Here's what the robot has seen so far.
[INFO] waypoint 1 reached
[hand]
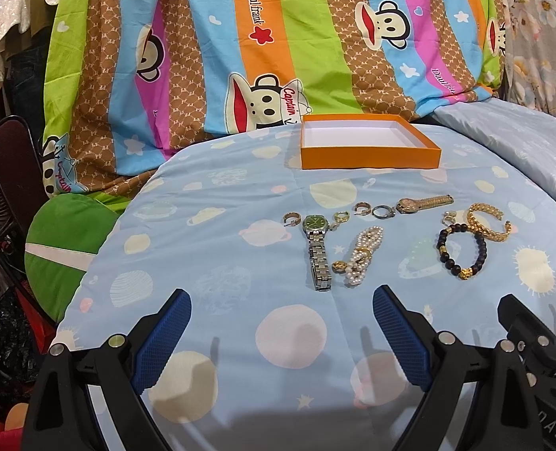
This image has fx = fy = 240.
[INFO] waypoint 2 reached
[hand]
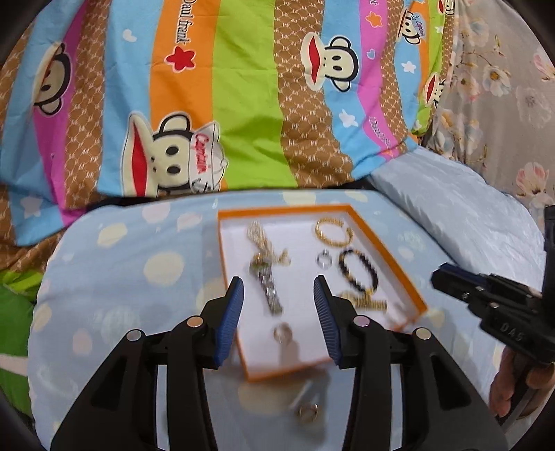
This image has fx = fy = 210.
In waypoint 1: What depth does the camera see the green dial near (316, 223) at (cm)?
22.9 cm
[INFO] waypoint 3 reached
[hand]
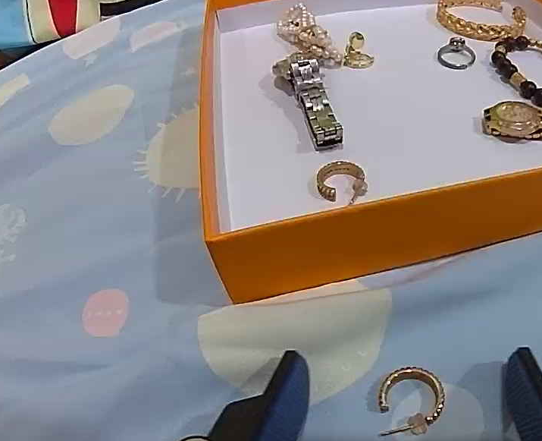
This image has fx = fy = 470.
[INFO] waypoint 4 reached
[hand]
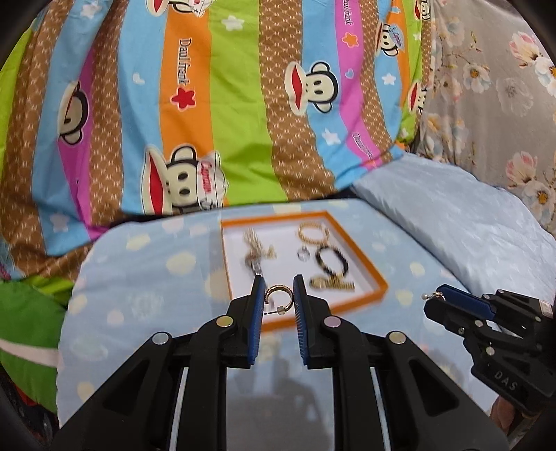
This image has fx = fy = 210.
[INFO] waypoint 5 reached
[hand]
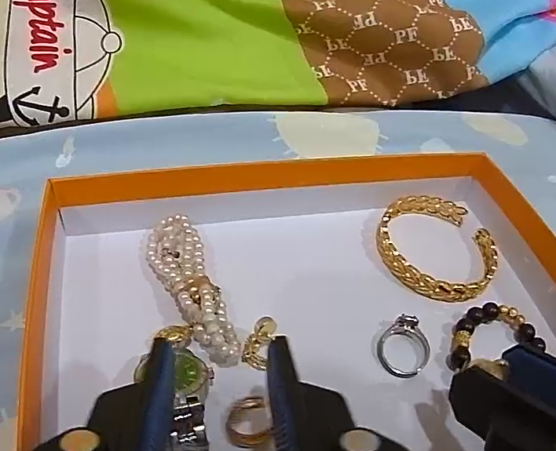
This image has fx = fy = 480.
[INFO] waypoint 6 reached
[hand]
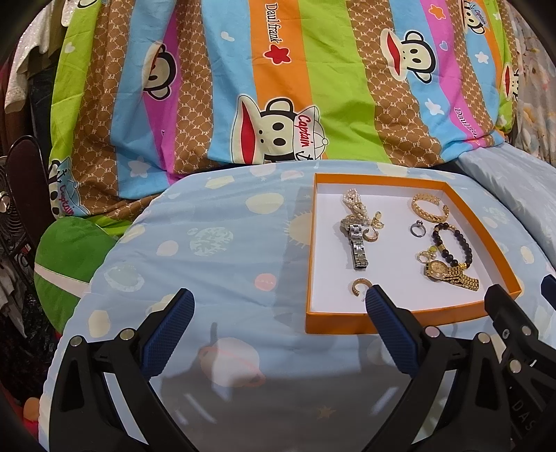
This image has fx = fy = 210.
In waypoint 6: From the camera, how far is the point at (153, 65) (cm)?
35.9 cm
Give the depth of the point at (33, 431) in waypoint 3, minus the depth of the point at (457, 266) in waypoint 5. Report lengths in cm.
-8.3 cm
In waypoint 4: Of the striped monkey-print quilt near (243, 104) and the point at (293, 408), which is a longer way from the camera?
The striped monkey-print quilt near (243, 104)
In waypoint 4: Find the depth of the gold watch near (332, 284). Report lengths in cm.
29.3 cm
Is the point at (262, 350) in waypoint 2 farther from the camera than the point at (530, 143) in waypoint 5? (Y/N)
N
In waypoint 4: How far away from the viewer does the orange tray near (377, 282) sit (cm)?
28.1 cm
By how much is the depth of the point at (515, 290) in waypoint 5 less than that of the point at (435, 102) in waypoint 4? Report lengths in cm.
58.0 cm
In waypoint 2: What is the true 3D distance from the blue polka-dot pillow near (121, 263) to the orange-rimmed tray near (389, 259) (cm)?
34.2 cm
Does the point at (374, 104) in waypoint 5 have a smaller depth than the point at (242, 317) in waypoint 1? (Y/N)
N
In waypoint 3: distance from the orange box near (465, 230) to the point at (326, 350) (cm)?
5.4 cm
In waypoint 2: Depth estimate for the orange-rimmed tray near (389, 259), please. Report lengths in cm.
25.3 cm
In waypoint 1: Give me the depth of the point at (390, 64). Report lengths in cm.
53.3 cm
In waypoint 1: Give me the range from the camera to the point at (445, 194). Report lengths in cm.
24.3 cm
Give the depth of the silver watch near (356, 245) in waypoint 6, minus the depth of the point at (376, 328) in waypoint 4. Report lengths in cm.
-3.9 cm
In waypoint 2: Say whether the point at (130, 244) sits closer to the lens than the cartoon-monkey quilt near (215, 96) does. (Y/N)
Y
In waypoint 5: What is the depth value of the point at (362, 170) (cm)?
21.4 cm
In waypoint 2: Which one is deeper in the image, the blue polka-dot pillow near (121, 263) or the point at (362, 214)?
The point at (362, 214)
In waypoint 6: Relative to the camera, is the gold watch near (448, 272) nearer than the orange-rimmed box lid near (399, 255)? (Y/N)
Y
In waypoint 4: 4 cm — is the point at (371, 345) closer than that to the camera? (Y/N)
N
